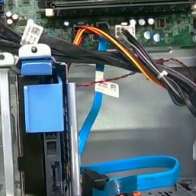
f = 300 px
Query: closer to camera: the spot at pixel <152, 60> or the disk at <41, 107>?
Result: the disk at <41, 107>
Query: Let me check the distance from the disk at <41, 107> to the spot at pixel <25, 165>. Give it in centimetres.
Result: around 3.5 cm
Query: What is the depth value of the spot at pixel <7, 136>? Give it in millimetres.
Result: around 162 mm
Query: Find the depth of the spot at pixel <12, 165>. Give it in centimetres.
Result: around 16.4 cm
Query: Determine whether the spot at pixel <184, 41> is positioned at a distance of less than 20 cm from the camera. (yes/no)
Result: no
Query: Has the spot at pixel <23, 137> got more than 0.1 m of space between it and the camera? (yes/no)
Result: yes
